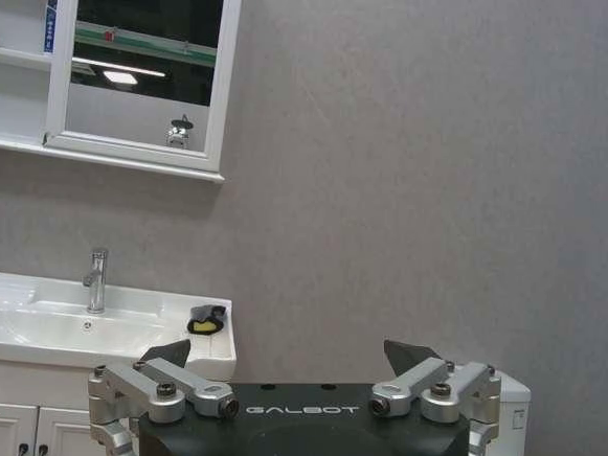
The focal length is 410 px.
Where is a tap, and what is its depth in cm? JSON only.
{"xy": [95, 279], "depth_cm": 116.6}
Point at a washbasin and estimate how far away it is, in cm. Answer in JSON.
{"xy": [23, 319], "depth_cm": 110.4}
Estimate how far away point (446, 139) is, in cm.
133.2
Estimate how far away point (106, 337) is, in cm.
114.4
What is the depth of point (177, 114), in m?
1.152
